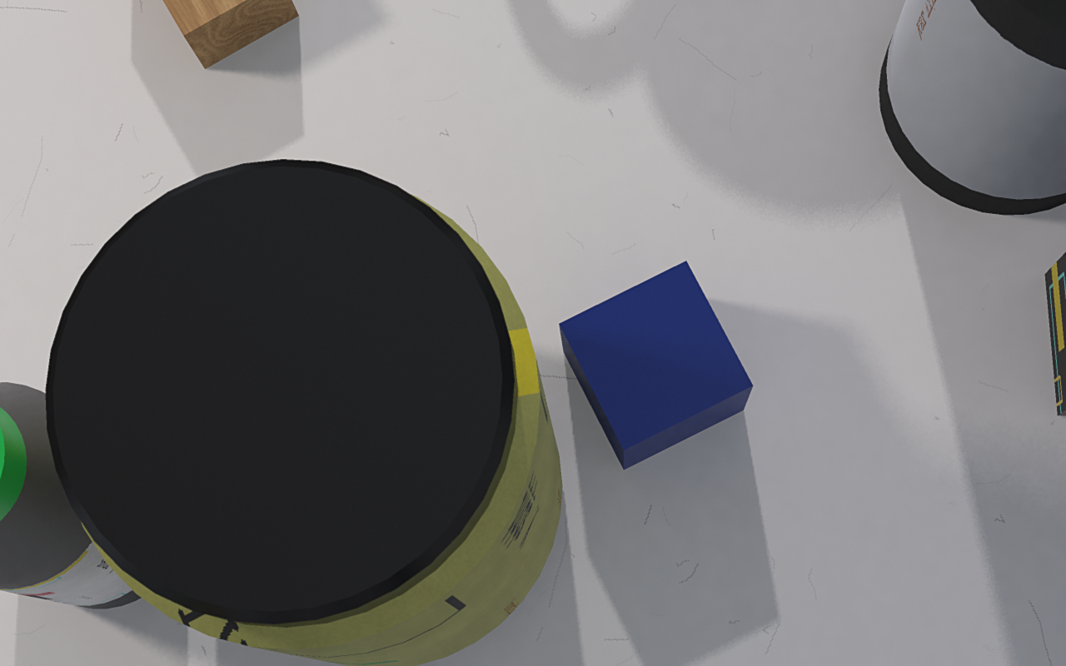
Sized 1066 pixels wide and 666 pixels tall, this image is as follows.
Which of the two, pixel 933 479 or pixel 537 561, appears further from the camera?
pixel 933 479

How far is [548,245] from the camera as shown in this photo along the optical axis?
47.1cm

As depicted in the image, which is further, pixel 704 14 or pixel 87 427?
pixel 704 14

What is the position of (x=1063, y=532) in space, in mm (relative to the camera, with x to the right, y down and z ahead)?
(133, 50, 449)

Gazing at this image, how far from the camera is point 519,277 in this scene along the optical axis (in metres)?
0.470

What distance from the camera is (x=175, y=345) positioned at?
0.313 meters

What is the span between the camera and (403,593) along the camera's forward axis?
31.8 cm

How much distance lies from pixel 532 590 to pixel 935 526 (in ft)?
0.337

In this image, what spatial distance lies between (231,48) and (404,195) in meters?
0.183

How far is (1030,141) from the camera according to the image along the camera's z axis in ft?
1.344

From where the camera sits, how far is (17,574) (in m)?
0.373

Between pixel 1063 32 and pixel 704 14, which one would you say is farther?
pixel 704 14

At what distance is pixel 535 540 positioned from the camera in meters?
0.393

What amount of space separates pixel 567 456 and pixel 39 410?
0.142m

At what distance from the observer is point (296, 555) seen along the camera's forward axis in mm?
304

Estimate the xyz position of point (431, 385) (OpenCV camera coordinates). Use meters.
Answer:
(-0.017, 0.009, 0.309)

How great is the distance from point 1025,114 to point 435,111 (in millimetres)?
160
